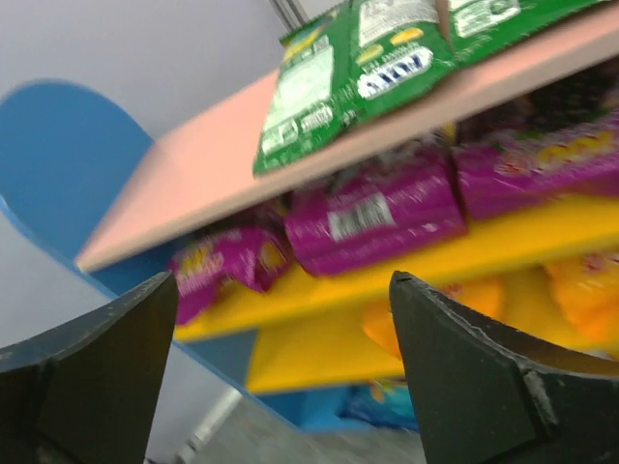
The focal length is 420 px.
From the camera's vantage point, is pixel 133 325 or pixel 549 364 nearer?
pixel 549 364

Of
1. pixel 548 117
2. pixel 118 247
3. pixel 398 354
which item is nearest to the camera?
pixel 548 117

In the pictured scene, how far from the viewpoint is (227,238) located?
0.361 m

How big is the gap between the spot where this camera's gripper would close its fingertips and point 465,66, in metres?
0.159

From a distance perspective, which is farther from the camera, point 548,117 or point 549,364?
point 548,117

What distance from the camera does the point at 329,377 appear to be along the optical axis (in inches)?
18.36

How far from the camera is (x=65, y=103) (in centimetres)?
41.4

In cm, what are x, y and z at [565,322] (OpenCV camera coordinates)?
(21.7, 7.7, 36.5)

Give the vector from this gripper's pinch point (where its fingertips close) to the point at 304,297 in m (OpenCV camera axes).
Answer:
(0.004, 0.041, 0.222)

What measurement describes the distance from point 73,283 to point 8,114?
287mm

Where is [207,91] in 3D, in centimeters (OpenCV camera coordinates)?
(-16.1, -22.0, 64.6)

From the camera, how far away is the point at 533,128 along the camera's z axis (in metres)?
0.290

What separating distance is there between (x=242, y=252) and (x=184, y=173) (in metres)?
0.091

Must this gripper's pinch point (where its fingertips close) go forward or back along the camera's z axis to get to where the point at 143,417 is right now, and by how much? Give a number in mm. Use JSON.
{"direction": "back", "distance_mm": 37}

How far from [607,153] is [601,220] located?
4.7cm

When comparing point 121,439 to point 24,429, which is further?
point 121,439

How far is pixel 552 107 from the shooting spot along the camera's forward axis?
29.3 cm

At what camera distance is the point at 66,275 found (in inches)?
22.28

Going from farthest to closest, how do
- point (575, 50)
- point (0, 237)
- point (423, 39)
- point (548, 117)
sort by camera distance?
point (0, 237), point (548, 117), point (423, 39), point (575, 50)

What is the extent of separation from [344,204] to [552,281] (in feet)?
0.699

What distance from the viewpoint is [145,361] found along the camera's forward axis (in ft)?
0.374

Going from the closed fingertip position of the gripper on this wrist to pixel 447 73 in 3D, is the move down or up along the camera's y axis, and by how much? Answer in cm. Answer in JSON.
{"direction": "up", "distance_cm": 10.2}

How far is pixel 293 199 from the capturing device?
35.6 centimetres

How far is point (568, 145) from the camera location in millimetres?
265

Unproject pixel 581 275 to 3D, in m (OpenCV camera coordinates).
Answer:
(0.213, 0.034, 0.338)

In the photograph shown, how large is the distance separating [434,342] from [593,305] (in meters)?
0.300

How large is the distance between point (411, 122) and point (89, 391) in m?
0.200
